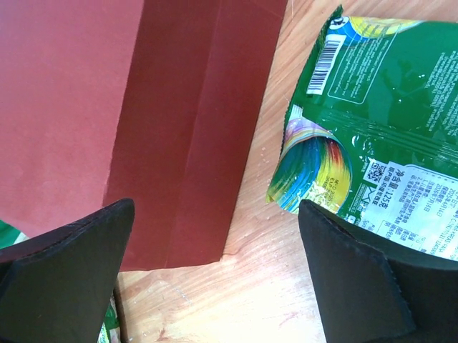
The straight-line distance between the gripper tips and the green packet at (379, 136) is 4 inches.
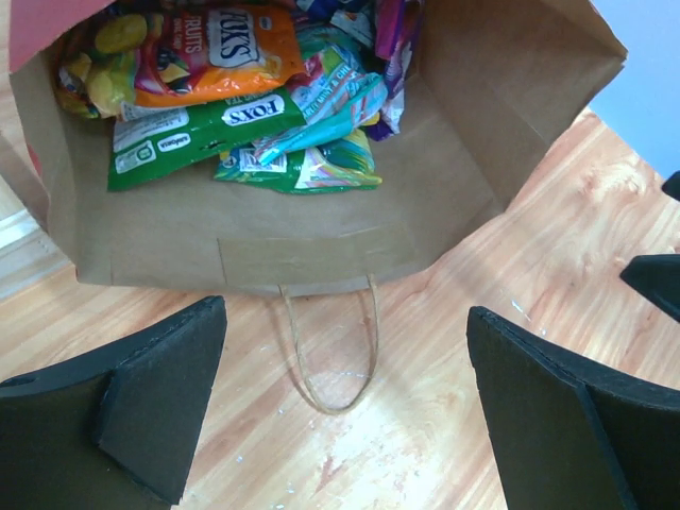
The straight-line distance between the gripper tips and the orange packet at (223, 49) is 8 inches.
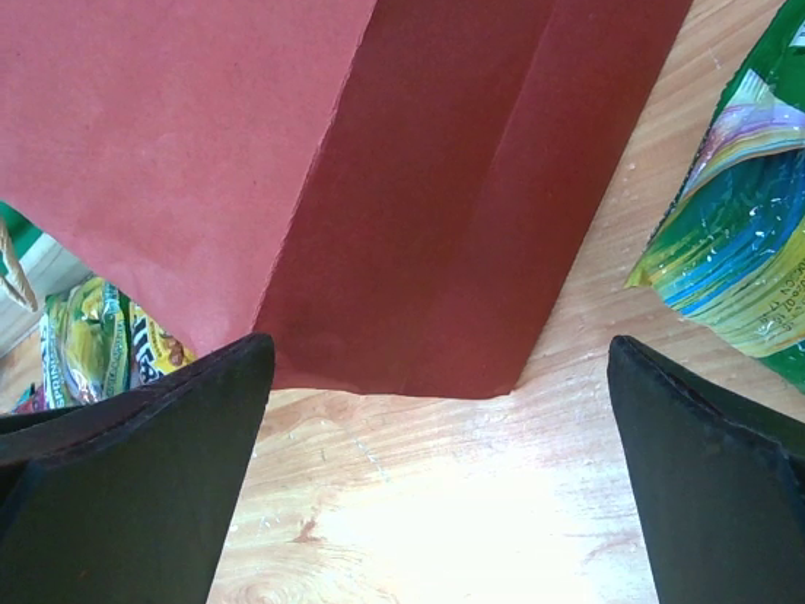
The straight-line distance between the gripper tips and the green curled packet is 4 inches.
